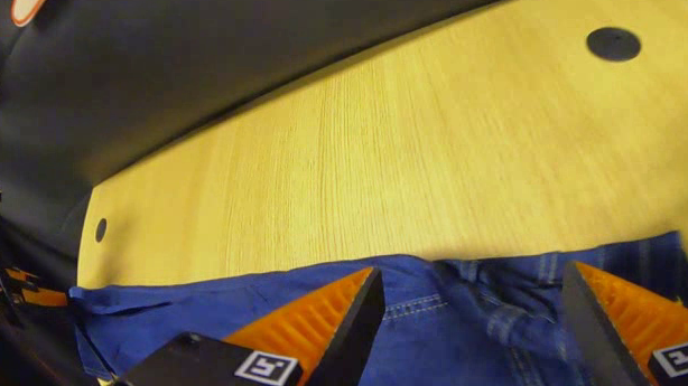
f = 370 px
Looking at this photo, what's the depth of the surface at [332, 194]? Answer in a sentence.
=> The z-distance from the camera to the surface at [332, 194] is 35.5 cm.
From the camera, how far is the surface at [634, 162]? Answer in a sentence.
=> In camera coordinates, the surface at [634, 162] has a depth of 20.5 cm.
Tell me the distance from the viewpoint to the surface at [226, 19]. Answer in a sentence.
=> From the lens, the surface at [226, 19] is about 40.1 cm away.
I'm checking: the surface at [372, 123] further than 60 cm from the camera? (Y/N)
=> N
